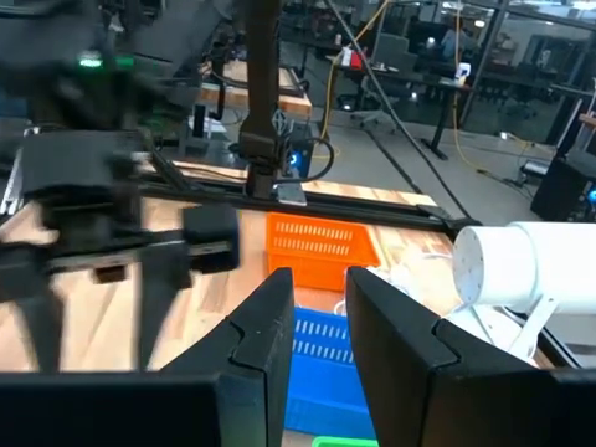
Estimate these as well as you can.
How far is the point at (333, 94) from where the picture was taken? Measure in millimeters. 4500 mm
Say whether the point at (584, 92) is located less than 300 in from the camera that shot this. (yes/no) Yes
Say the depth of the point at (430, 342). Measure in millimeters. 67 mm
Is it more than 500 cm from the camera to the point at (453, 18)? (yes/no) No
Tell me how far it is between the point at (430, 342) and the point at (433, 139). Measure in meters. 4.712 m
